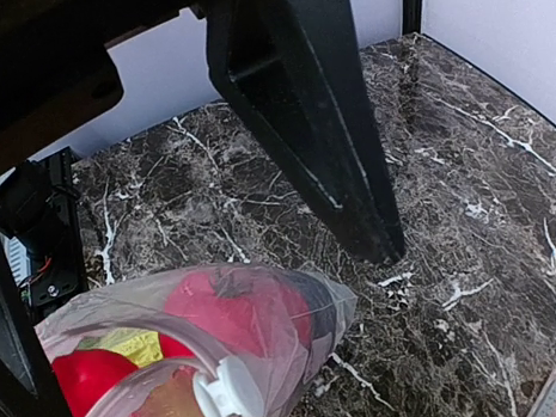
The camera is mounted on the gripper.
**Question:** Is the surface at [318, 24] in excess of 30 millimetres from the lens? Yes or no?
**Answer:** yes

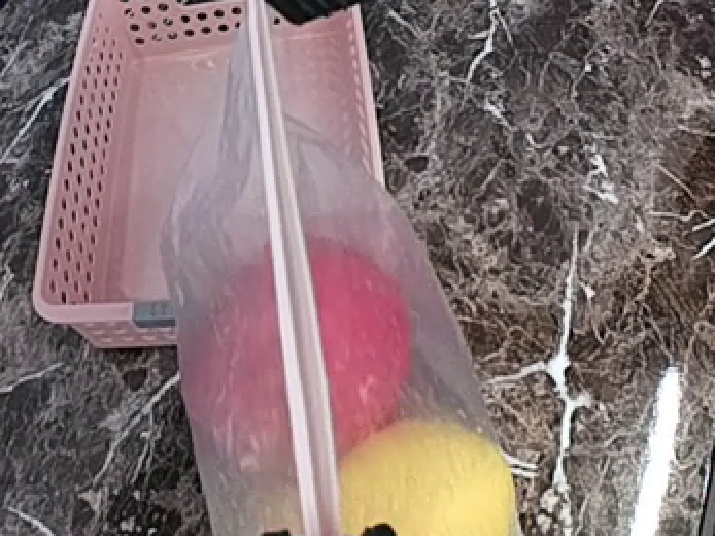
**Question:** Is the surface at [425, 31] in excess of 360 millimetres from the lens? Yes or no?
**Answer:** yes

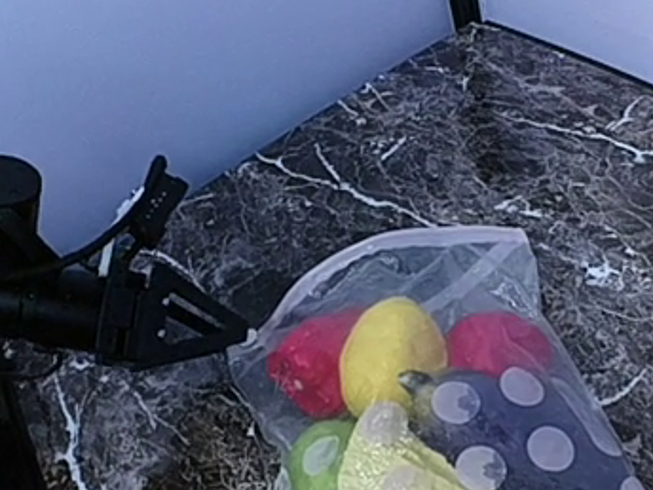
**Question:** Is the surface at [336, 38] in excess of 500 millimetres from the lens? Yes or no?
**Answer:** yes

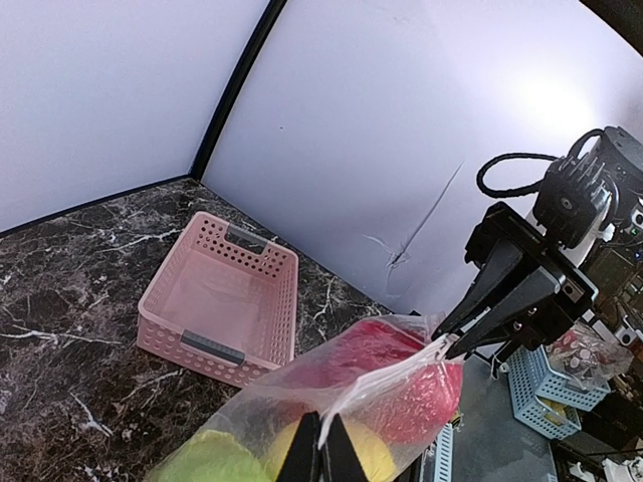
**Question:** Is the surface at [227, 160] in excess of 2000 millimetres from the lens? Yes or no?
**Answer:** no

